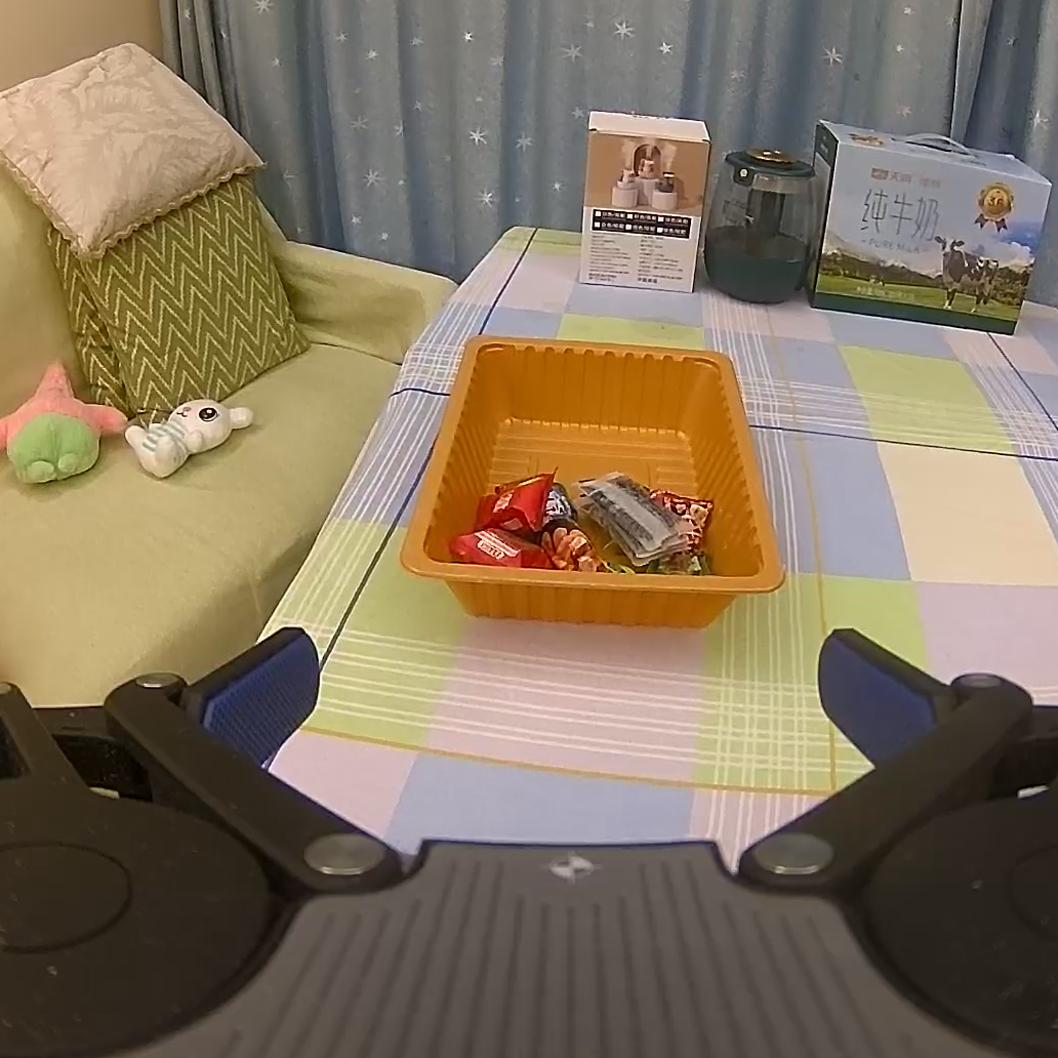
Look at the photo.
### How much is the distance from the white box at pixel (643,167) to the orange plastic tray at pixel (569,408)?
328 millimeters

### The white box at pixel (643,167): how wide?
133 millimeters

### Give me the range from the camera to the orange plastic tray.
639 millimeters

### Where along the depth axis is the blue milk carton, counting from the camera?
788 millimeters

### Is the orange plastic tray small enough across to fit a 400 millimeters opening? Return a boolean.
true

